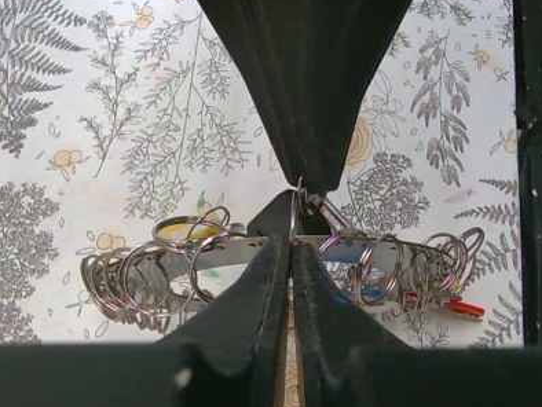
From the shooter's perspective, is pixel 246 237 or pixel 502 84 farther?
pixel 502 84

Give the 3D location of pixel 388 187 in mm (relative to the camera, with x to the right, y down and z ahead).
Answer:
(68, -9, 309)

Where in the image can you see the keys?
(461, 305)

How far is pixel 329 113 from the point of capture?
0.14 metres

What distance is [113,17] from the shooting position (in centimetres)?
36.2

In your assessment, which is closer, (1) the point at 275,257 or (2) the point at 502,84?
(1) the point at 275,257

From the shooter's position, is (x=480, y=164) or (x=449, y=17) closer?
(x=480, y=164)

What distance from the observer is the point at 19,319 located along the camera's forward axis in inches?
11.59

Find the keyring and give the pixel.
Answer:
(227, 250)

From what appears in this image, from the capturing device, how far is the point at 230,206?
31.0 cm

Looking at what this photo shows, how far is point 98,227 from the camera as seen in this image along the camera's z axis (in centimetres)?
31.0

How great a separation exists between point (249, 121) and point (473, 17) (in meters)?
0.17

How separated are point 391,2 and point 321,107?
3.5cm

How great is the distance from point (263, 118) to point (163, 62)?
0.743 ft

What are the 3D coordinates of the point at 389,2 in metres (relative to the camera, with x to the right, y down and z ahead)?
(0.031, -0.053, 0.139)

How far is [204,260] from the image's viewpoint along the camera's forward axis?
0.510 feet

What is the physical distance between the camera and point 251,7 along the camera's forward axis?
12.1cm

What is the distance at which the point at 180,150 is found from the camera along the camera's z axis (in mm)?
325
